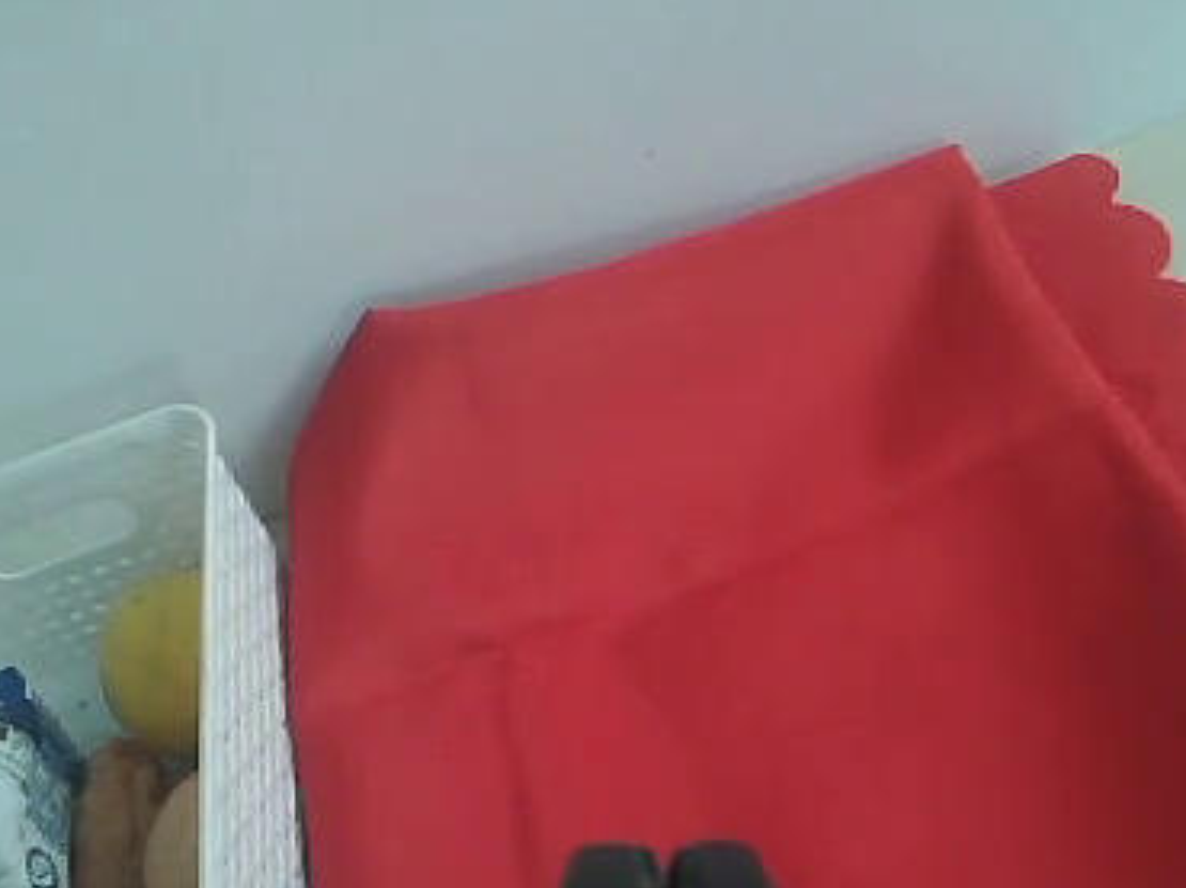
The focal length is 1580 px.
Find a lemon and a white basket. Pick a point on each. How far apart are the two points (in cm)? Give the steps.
Lemon: pixel (152, 655), depth ≈ 48.5 cm
White basket: pixel (1, 569), depth ≈ 53.1 cm
Offset across the image ≈ 6.9 cm
Depth offset = 53.1 − 48.5 = 4.6 cm
Straight-line distance = √(offset across the image² + depth offset²) = √(6.9² + 4.6²) = 8.3 cm
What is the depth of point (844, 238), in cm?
53.9
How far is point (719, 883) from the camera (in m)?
0.11
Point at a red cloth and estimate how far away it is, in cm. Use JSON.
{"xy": [857, 533], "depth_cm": 49.0}
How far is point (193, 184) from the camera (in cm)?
48.9
